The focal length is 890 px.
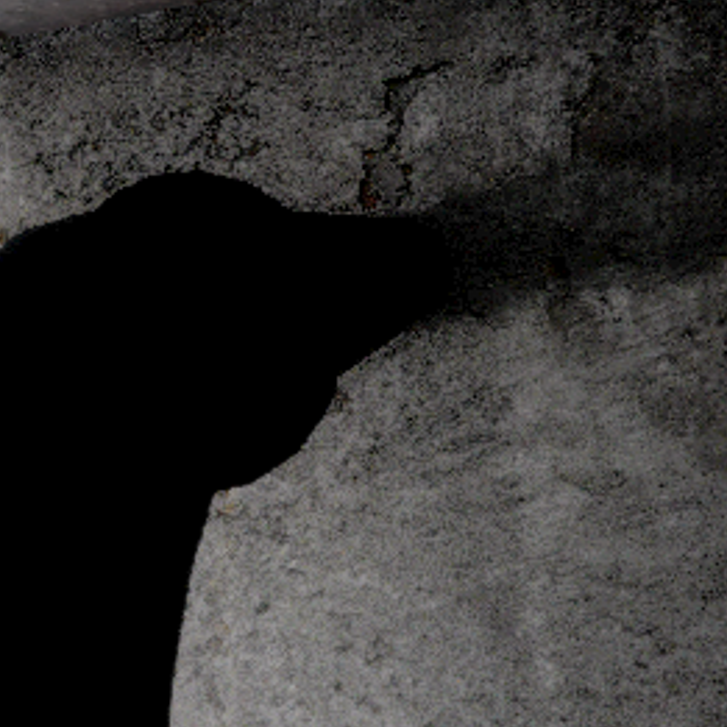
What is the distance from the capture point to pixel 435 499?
17.5 feet

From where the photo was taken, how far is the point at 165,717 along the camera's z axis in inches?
49.0

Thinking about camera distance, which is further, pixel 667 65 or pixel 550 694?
pixel 550 694

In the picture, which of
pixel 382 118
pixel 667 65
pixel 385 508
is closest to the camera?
pixel 667 65

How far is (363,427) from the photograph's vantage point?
5.37 meters

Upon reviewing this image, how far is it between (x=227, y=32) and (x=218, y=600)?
11.5 feet

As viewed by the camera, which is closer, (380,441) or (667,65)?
(667,65)

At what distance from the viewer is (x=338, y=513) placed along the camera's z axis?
548 centimetres

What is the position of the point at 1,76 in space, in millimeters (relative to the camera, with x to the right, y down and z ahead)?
(-2401, -1897, 5515)

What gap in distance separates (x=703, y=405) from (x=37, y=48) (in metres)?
4.53

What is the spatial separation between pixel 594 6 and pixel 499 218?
49.9 inches

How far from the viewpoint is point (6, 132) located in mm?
5561

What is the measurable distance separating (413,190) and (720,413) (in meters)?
2.02

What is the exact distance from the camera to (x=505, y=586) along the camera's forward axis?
210 inches

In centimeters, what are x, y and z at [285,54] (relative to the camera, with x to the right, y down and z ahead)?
(-47, -187, 512)

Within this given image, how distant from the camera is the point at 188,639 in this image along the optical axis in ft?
19.0

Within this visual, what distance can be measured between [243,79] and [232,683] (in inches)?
146

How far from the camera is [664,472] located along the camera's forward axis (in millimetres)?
5069

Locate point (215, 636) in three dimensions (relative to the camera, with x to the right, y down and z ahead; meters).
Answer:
(-0.93, 1.63, 5.76)

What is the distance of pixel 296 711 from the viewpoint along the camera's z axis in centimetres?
572

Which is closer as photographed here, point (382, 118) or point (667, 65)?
point (667, 65)

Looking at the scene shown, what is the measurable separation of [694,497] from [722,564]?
0.37 meters

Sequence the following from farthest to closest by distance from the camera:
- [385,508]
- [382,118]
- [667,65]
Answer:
[385,508], [382,118], [667,65]
